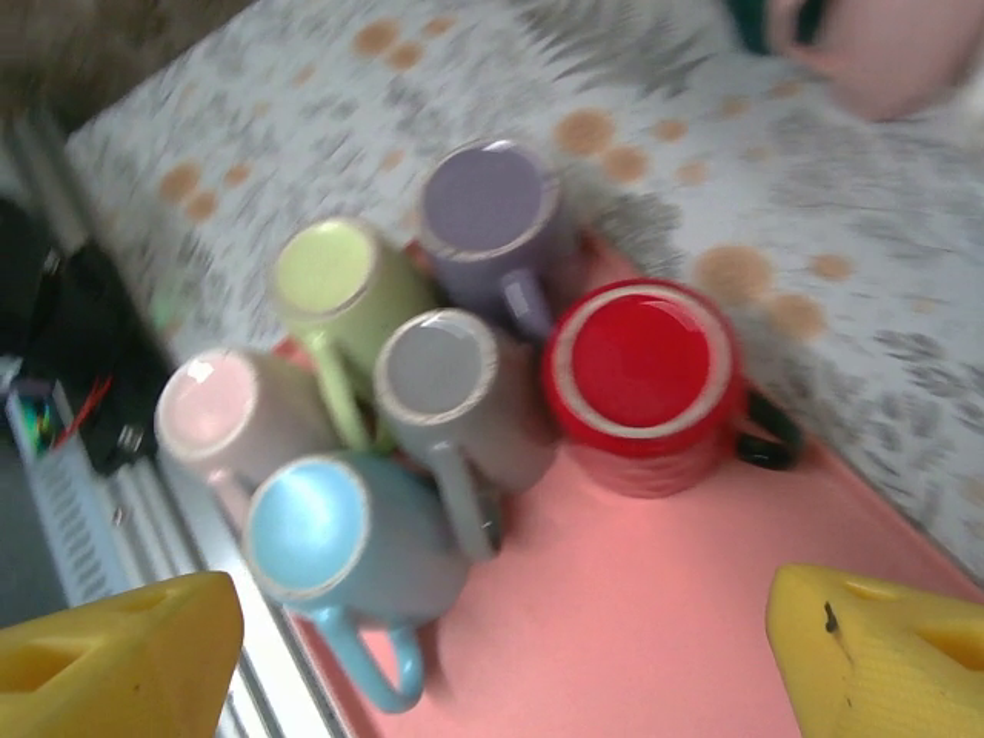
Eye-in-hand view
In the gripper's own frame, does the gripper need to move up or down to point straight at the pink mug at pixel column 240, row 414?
down
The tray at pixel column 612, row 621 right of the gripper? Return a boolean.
true
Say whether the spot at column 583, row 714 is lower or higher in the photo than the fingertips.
lower
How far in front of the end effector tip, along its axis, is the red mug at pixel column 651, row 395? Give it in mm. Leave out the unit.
148
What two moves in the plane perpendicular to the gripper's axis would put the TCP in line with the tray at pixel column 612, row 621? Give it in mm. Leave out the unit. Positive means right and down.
[57, 165]
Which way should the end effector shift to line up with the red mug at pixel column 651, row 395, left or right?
right
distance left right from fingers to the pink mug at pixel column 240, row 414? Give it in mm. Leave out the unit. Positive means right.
-114
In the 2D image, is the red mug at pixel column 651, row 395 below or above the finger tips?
above
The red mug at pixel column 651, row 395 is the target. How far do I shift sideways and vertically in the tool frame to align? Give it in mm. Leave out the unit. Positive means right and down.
[63, 42]
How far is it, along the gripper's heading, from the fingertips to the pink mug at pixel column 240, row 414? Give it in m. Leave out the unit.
0.165
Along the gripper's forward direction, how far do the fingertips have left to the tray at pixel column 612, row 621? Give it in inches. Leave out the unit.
5.6
